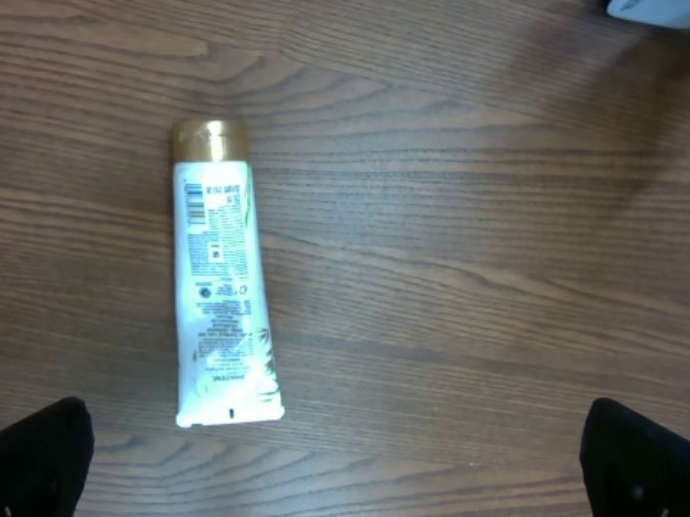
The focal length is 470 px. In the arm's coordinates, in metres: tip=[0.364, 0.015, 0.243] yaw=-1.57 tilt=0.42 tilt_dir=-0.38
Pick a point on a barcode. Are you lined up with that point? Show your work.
Barcode: pixel (193, 188)
Where the gripper would land: (270, 281)
Gap right in the picture ≈ -0.050 m
Gap up in the picture ≈ 0.063 m
Picture right, in the arm's axes = (cos(yaw), sin(yaw)) = (cos(-1.57), sin(-1.57)) = (0.001, -1.000)
Picture up, in the arm's axes = (-sin(yaw), cos(yaw)) = (1.000, 0.001)
Move = gap right × picture right + gap up × picture up = -0.050 × (0.001, -1.000) + 0.063 × (1.000, 0.001) = (0.063, 0.050) m
Target = tip + move = (0.364, 0.015) + (0.063, 0.050) = (0.427, 0.065) m
Distance to move = √(0.063² + 0.050²) = 0.080 m
Lined up (within 0.02 m)? 0.080 ≥ 0.02, so no
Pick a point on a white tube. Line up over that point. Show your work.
White tube: pixel (229, 382)
Where the gripper would land: (270, 281)
Gap right in the picture ≈ -0.030 m
Gap up in the picture ≈ -0.068 m
Picture right, in the arm's axes = (cos(yaw), sin(yaw)) = (cos(-1.57), sin(-1.57)) = (0.001, -1.000)
Picture up, in the arm's axes = (-sin(yaw), cos(yaw)) = (1.000, 0.001)
Move = gap right × picture right + gap up × picture up = -0.030 × (0.001, -1.000) + (-0.068) × (1.000, 0.001) = (-0.068, 0.030) m
Target = tip + move = (0.364, 0.015) + (-0.068, 0.030) = (0.296, 0.045) m
Distance to move = √((-0.068)² + 0.030²) = 0.074 m
Lined up to begin with (within 0.02 m)? 0.074 ≥ 0.02, so no
